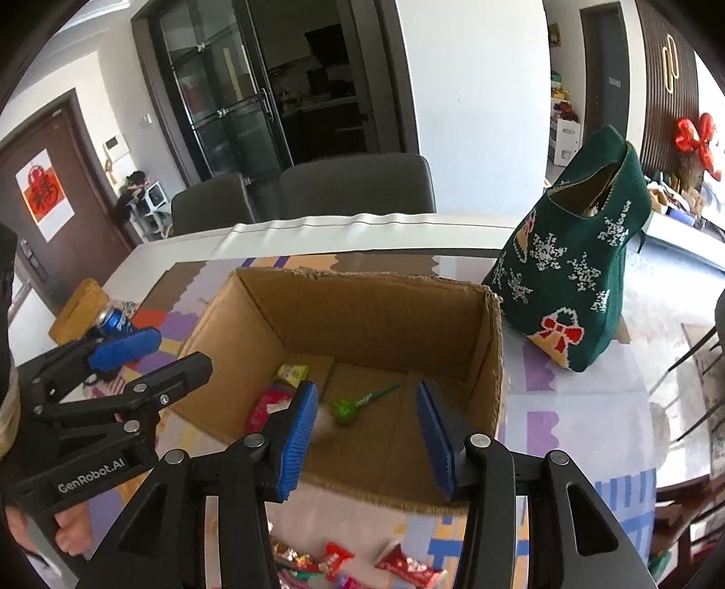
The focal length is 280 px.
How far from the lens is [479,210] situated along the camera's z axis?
4.075 ft

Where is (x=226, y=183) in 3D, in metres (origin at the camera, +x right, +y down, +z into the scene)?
(-0.441, -0.405, 0.731)

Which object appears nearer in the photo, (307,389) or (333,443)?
(307,389)

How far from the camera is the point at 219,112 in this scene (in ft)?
3.850

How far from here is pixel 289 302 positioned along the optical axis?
0.261 m

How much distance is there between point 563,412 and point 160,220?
7.671ft

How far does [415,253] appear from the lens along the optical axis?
1.529 ft

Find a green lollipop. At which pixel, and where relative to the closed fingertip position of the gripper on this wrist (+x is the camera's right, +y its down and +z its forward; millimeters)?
[348,404], offset (-20, 59, 147)

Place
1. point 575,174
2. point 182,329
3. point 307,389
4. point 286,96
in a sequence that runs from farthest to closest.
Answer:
point 286,96, point 182,329, point 575,174, point 307,389

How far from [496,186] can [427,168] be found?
82.1cm

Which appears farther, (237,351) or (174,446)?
(174,446)

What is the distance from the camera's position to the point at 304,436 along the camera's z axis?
9.3cm

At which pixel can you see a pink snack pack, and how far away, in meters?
(263, 404), 0.276 meters

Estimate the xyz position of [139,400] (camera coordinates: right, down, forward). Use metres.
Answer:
(-0.095, 0.037, 0.084)

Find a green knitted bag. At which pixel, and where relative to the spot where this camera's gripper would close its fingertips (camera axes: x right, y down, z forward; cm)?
[585, 272], offset (20.2, -7.3, 7.0)

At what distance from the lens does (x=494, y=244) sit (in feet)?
1.479

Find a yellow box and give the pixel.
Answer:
[79,311]

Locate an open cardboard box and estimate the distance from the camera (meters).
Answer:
[376,317], 0.240 meters

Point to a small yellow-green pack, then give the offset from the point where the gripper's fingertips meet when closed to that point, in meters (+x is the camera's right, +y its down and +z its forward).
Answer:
(294, 373), offset (-0.085, 0.034, 0.183)

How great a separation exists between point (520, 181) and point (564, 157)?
228.0 cm

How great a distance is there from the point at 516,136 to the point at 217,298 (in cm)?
127.2

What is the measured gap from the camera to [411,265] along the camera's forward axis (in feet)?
1.462

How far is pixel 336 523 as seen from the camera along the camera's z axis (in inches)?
8.45
